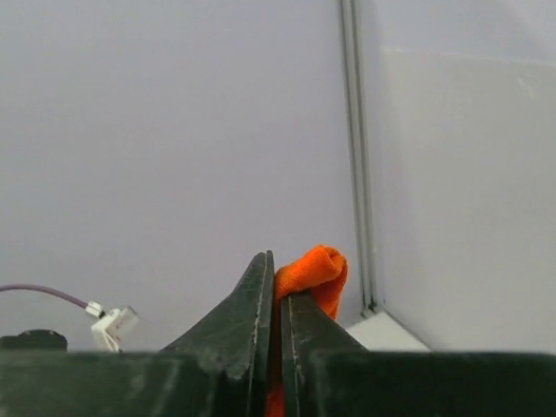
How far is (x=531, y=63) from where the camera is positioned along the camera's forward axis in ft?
1.883

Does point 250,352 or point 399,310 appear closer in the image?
point 250,352

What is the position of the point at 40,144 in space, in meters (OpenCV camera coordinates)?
(-0.362, -0.098, 0.705)

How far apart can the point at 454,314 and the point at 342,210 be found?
1.043 feet

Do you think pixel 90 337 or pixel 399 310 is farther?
pixel 399 310

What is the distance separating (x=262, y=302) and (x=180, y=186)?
740mm

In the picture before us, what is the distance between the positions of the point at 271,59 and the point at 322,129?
0.174 m

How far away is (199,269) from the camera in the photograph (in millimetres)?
902

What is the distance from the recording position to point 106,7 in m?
0.685

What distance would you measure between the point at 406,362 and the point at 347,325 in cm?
114.7

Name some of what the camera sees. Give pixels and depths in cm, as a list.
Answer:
- small orange tuft (311, 272): 12.0 cm

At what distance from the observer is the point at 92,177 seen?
2.477 ft

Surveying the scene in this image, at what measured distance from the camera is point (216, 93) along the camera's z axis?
79.9 centimetres

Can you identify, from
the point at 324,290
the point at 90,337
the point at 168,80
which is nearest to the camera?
the point at 324,290

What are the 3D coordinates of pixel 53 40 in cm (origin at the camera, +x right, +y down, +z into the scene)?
(-32.3, -24.1, 66.9)

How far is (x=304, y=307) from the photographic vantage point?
0.106 meters

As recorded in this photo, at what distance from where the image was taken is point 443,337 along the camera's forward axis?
0.903 meters

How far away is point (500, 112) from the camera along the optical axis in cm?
63.5
